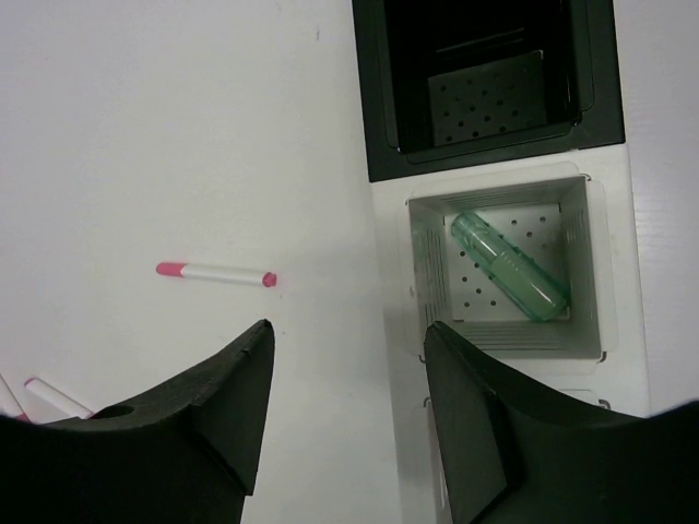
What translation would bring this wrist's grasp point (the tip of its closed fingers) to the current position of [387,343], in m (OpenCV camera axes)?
(0.017, 0.014, 0.052)

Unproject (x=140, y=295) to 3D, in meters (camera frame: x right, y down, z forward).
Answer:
(-0.211, 0.027, 0.415)

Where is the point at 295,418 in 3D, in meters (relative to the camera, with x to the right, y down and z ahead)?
(-0.053, 0.129, 0.365)

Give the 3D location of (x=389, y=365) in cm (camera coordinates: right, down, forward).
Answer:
(1.5, 4.6, 20.1)

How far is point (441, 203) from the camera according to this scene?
8.77 inches

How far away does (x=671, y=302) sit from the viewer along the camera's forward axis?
0.893ft

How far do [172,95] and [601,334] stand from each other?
395 millimetres

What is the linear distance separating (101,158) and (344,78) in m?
0.264

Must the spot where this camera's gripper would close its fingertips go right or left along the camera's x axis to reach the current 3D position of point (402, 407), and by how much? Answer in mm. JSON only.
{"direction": "right", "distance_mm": 24}

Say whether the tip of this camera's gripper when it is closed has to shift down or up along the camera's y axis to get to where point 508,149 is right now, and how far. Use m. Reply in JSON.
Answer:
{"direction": "up", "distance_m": 0.071}

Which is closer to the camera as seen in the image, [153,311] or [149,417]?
[149,417]

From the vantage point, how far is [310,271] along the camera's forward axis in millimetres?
355

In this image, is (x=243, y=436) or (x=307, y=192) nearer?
(x=243, y=436)

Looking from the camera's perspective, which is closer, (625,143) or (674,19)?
(625,143)

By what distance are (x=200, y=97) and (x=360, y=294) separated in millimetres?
229

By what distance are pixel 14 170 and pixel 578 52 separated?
1.812ft

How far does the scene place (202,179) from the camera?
386 mm

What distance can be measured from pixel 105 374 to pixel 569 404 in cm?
47.3

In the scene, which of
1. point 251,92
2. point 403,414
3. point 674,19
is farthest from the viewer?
point 251,92

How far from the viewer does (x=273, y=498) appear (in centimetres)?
37.6

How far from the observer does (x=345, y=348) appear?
34.7 cm

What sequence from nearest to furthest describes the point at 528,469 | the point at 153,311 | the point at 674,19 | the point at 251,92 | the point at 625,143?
the point at 528,469 → the point at 625,143 → the point at 674,19 → the point at 251,92 → the point at 153,311

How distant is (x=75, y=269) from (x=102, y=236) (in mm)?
51

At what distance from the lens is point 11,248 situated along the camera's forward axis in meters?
0.474

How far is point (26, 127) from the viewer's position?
0.458 m

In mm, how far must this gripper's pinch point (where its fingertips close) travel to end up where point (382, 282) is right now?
56

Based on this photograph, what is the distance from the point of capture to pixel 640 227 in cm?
27.6
